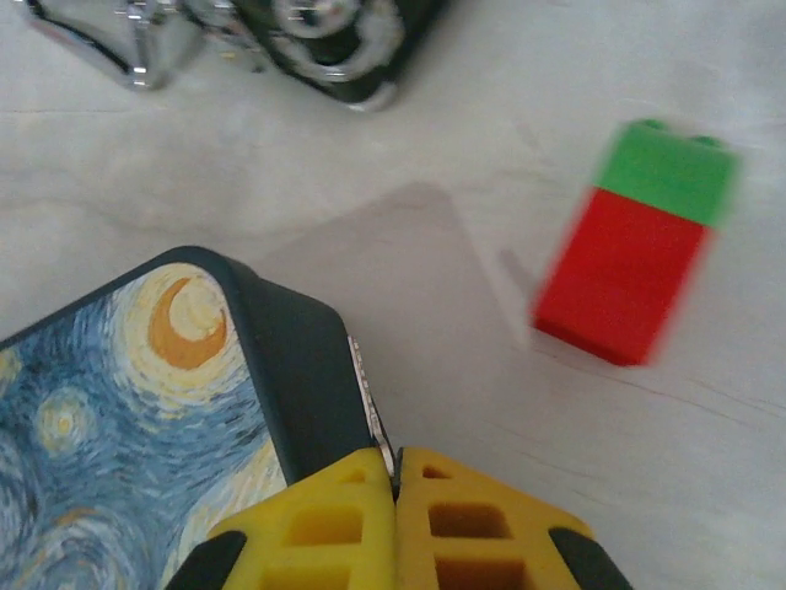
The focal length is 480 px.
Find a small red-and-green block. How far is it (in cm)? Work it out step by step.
Position in the image: (658, 197)
Opposite edges: (584, 212), (691, 266)
Span in pixels = √((691 - 584)² + (266 - 212)²) = 120 px
Actual span ≈ 2.9 cm
Depth = focal length · actual span / span in pixels = 480 · 2.9 / 120 = 11.6 cm
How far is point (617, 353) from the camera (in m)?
0.123
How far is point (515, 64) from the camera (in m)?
0.173
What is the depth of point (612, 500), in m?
0.143
